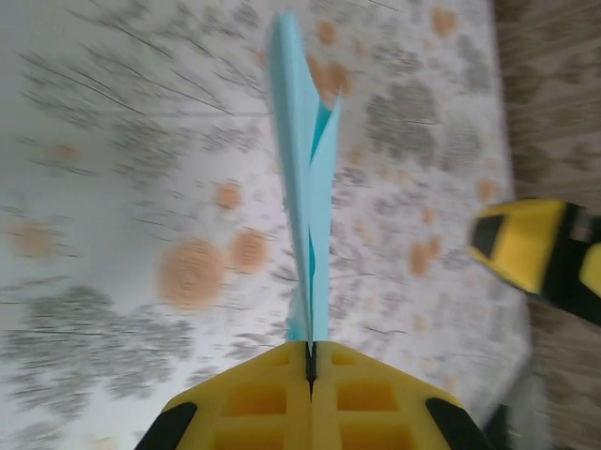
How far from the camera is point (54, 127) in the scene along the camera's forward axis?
16.6 cm

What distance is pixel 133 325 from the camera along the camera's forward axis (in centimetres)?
18.7

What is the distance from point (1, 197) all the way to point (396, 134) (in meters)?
0.326

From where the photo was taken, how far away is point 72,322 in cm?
16.8

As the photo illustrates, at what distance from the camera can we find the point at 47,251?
162mm

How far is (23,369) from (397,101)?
36.7 cm

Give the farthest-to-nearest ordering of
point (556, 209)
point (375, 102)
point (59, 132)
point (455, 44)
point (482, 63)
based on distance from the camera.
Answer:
point (482, 63), point (455, 44), point (375, 102), point (556, 209), point (59, 132)

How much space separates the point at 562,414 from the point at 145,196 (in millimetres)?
826

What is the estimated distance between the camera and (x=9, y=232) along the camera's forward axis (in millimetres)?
153

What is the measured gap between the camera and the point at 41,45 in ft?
0.539

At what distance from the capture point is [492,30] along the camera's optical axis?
1.992 feet

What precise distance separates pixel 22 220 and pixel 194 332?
0.335 ft

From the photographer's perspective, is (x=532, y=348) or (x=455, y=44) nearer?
(x=455, y=44)

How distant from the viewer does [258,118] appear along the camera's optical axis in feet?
0.820

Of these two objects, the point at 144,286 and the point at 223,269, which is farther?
the point at 223,269

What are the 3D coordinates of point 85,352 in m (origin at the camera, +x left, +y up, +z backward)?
(0.103, -0.060, -0.171)

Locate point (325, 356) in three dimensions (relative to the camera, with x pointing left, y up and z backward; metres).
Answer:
(-0.005, -0.029, -0.081)
